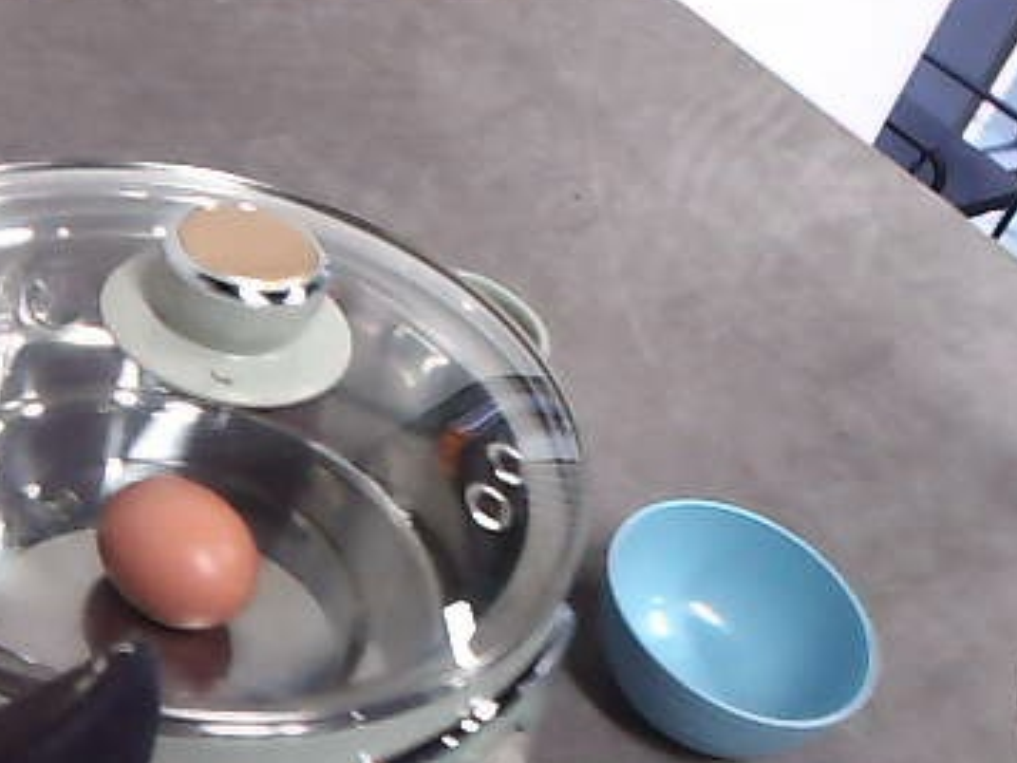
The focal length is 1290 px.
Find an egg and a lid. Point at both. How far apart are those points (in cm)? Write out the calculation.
Egg: at (180, 553), depth ≈ 44.7 cm
Lid: at (21, 343), depth ≈ 42.7 cm
Gap across the image ≈ 8.5 cm
Depth gap = 44.7 - 42.7 = 2.0 cm
Distance = √(gap across the image² + depth gap²) = √(8.5² + 2.0²) = 8.7 cm
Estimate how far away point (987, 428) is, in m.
0.815
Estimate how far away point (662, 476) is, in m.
0.666
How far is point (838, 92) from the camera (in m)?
1.688
